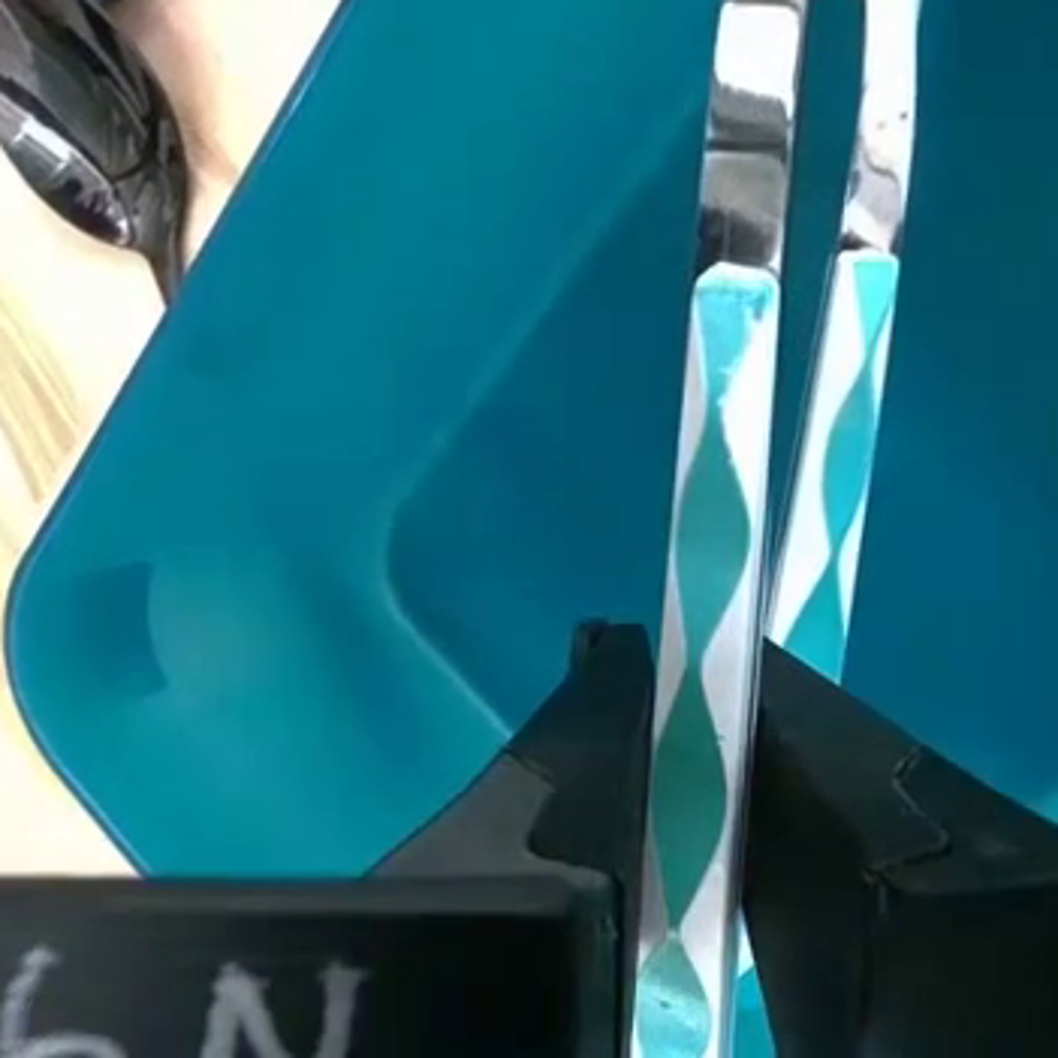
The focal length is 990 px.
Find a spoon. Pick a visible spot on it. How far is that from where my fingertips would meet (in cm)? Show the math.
Where the fingertips would meet: at (700, 681), depth ≈ 10.9 cm
Spoon: at (64, 91), depth ≈ 16.5 cm
Forward = object depth − fingertip depth = 16.5 − 10.9 = 5.6 cm
Right of the fingertips ≈ -10.2 cm
Down from the fingertips ≈ -9.0 cm
Distance = √(forward² + right² + down²) = √(5.6² + (-10.2)² + (-9.0)²) = 14.7 cm
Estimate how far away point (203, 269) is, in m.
0.10
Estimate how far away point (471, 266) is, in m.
0.13
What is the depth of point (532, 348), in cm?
15.8
